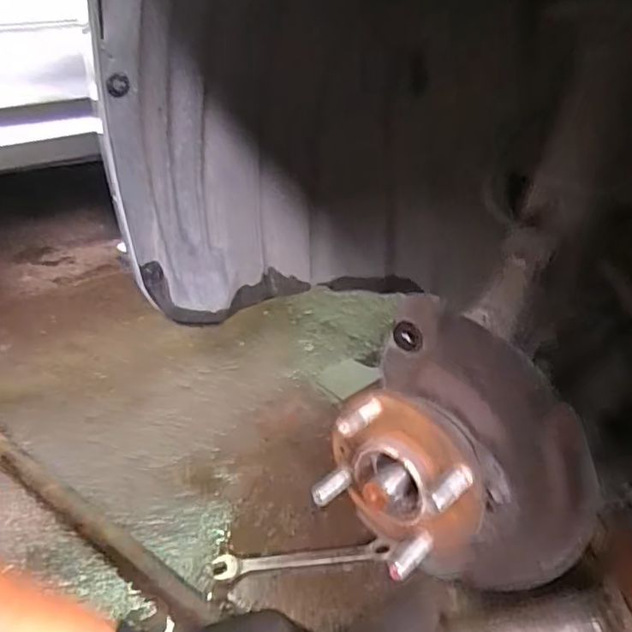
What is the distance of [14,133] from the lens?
1401 mm

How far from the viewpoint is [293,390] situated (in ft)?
3.459

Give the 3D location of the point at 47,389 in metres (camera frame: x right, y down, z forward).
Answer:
(-0.542, 0.148, 1.124)

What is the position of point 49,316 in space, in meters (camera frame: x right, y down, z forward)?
(-0.653, 0.001, 1.362)

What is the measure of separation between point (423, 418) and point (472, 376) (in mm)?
43

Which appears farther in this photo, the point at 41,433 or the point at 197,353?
the point at 197,353

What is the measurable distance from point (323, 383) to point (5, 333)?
2.592ft

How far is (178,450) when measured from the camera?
35.87 inches

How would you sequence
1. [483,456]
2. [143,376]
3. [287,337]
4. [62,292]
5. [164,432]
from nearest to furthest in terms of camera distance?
[483,456] < [164,432] < [143,376] < [287,337] < [62,292]

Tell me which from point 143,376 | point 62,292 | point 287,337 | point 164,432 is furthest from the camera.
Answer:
point 62,292

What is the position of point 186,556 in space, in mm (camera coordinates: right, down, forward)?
(-167, 310, 718)

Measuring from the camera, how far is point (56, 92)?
1395 mm

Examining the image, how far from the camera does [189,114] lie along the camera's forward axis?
566 millimetres

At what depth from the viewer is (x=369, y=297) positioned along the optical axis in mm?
1345

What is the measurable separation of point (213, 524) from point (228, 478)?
0.086m

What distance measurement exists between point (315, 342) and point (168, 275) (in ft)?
2.000

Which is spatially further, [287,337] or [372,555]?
[287,337]

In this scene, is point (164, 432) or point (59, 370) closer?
point (164, 432)

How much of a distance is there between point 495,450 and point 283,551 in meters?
0.447

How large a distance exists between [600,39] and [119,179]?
42.0cm

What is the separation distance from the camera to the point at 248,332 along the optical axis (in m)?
1.239

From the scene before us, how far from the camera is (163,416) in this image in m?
0.995

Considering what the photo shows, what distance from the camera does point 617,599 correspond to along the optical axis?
30.2cm
